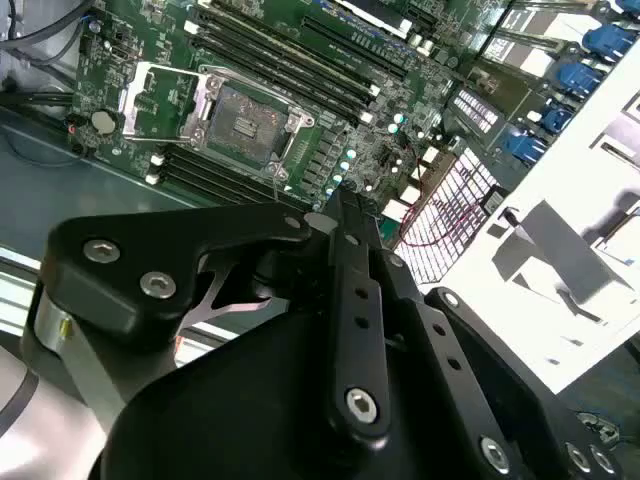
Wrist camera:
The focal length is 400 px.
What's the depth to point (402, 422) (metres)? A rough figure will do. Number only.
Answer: 0.07
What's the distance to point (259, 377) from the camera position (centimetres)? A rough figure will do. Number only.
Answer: 7
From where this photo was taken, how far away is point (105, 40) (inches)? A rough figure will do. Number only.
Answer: 12
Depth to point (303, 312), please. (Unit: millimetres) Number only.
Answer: 90
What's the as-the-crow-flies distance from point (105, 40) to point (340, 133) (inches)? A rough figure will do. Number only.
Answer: 8
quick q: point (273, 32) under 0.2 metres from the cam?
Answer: no
